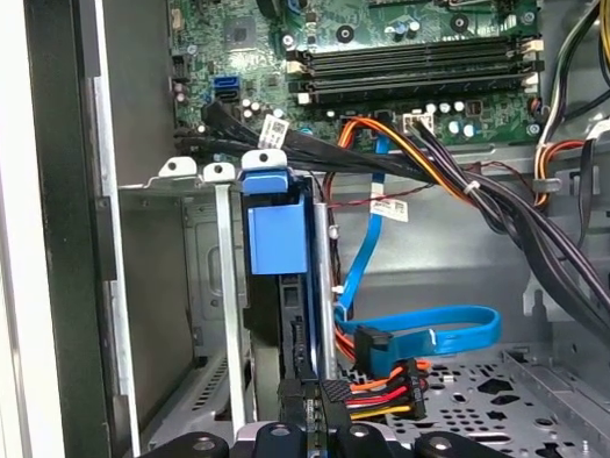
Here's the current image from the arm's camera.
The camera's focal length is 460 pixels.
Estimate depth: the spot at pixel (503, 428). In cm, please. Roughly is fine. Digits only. 24
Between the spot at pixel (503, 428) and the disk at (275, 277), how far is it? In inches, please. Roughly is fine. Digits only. 6
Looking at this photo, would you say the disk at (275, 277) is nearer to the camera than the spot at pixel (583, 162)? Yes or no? Yes
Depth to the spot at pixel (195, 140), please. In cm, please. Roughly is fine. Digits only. 28
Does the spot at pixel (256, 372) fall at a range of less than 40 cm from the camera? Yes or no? Yes
